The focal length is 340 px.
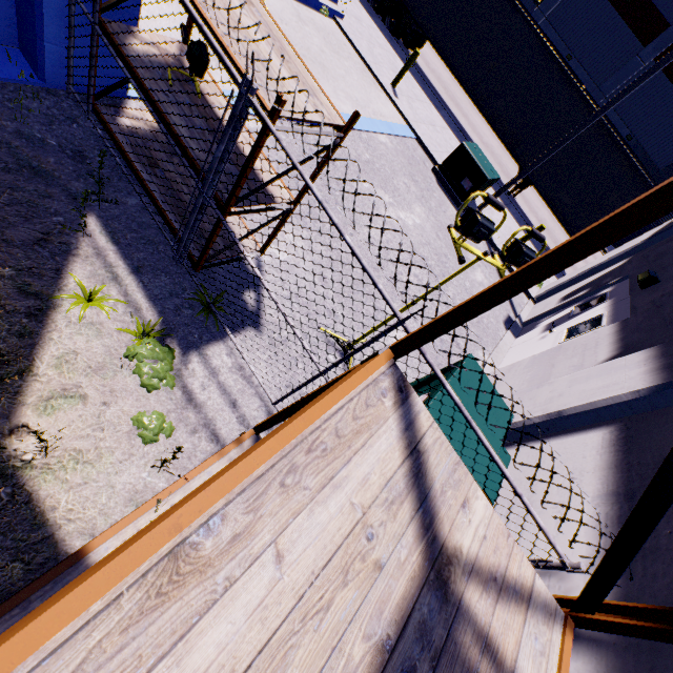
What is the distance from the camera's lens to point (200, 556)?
3.42 ft

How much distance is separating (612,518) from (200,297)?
4.21m

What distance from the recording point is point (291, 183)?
236 inches

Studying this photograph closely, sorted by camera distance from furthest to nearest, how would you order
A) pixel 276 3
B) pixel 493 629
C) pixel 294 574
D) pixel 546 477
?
1. pixel 276 3
2. pixel 546 477
3. pixel 493 629
4. pixel 294 574

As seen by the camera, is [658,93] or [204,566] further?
[658,93]

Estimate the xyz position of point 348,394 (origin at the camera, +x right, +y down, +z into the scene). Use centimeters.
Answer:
(6, 29, 168)

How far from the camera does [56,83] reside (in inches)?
158

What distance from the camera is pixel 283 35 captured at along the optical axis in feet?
11.1

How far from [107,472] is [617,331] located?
6.76m

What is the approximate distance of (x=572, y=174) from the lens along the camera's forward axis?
12812 millimetres

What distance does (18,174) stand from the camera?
133 inches

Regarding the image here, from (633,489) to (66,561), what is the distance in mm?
4065

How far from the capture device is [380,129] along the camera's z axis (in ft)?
31.0

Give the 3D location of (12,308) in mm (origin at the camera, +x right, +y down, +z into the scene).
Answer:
(-2772, -238, 2875)

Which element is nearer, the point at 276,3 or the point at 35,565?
the point at 35,565

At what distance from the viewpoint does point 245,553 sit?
3.67ft

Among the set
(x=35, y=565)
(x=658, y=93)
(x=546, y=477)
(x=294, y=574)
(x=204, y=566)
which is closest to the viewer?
(x=204, y=566)

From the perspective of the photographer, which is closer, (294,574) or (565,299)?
(294,574)

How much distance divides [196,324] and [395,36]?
17.7 metres

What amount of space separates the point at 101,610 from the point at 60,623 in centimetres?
9

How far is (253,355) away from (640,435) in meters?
3.88

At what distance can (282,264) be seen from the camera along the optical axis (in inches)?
196

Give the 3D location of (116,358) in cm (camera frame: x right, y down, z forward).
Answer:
(-208, 20, 318)
